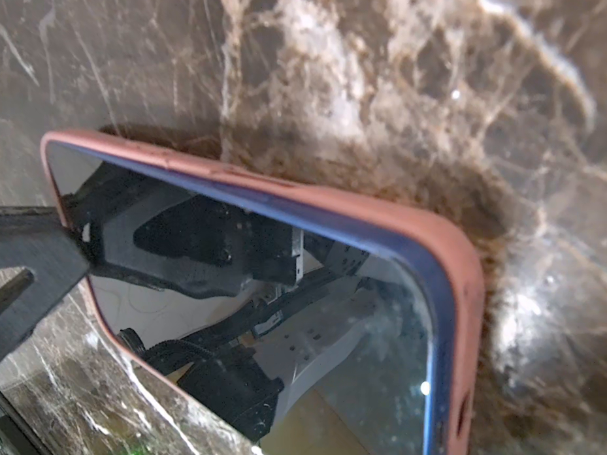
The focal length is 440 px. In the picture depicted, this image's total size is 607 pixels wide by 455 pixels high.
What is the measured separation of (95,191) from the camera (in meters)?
0.151

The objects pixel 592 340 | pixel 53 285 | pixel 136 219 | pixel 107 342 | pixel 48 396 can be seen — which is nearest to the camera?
pixel 592 340

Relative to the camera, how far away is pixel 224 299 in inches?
4.68

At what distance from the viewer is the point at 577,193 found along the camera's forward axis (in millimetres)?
62

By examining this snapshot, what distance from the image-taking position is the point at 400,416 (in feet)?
0.269

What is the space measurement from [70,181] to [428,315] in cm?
13.0

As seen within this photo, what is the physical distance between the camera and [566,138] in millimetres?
61

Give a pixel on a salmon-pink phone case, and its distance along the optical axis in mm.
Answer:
(389,209), 84 mm

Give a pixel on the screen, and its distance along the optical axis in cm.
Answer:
(301,319), 9.8 cm

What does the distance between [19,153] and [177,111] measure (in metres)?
0.117

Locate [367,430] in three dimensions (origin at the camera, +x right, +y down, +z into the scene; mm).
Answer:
(14, 41, 91)

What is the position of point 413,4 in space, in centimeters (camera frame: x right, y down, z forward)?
(1.9, -3.5, 7.5)

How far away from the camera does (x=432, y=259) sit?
0.071m

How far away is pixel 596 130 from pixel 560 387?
0.044 meters

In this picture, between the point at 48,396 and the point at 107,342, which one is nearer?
the point at 107,342

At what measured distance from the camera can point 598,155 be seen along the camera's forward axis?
58mm

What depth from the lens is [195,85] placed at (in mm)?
124

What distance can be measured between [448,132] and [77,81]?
130 millimetres

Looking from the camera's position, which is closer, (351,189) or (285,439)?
(351,189)
